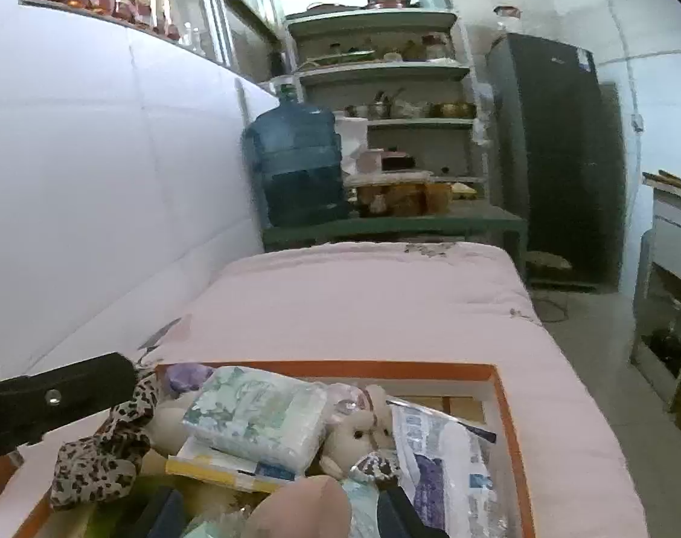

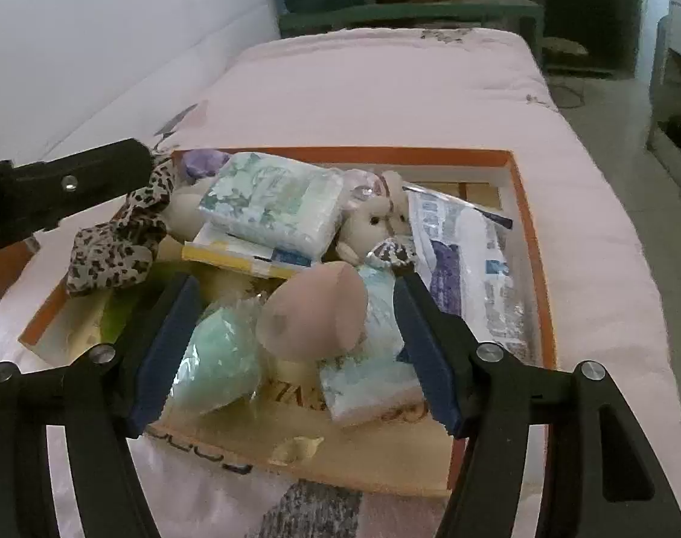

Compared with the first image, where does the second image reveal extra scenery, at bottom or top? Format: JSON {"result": "bottom"}
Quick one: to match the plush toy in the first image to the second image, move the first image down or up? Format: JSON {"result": "up"}
